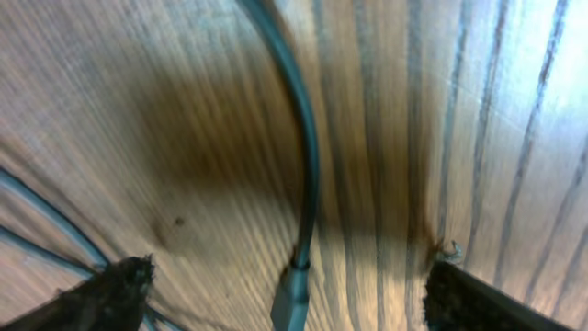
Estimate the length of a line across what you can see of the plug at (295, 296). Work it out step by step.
True span ≈ 1.3 cm
Edges: (275, 296), (308, 297)
Span in pixels = sqrt((308 - 275)^2 + (297 - 296)^2) = 33 px
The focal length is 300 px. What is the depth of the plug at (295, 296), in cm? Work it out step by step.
Distance = focal length * true span / span in pixels = 300 * 1.3 / 33 = 11.8 cm
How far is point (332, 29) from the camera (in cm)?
5.8
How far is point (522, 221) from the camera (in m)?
0.080
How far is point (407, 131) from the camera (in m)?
0.069
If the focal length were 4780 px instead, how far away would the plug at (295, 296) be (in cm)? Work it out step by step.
Distance = focal length * true span / span in pixels = 4780 * 1.3 / 33 = 188.3 cm
